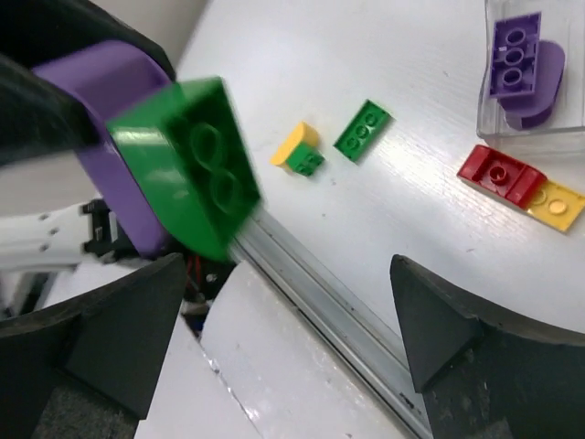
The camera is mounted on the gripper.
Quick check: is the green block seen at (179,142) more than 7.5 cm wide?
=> no
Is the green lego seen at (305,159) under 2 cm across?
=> no
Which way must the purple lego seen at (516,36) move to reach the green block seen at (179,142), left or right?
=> left
